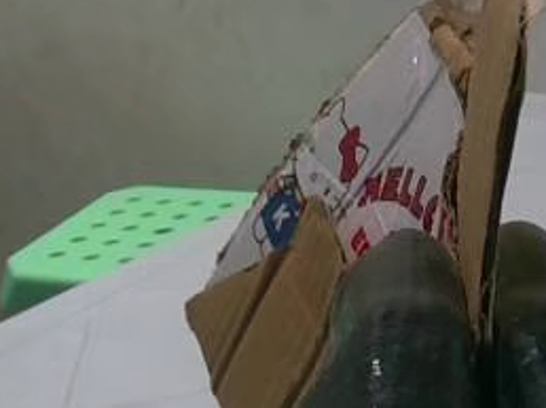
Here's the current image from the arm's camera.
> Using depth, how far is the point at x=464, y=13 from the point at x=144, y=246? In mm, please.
764 mm.
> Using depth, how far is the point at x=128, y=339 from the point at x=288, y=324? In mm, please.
266 mm.
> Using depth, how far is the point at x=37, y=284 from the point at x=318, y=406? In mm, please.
857 mm.
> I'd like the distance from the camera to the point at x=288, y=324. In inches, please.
7.0 in.
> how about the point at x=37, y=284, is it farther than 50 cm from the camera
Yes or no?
Yes.
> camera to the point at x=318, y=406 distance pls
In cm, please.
6.6 cm.
